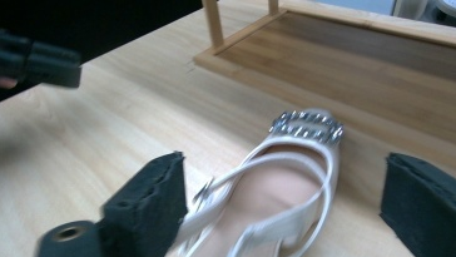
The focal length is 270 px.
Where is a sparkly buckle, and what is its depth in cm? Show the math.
Pixel: (298, 124)
Edges: (276, 120), (342, 132)
Size in the image = sqrt((342 - 276)**2 + (132 - 120)**2) = 67 px
True size ~ 5.5 cm
Depth = focal length * true size / size in the image = 270 * 5.5 / 67 = 22.2 cm
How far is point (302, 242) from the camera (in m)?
0.198
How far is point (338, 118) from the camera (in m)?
0.278
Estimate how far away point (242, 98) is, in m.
0.325
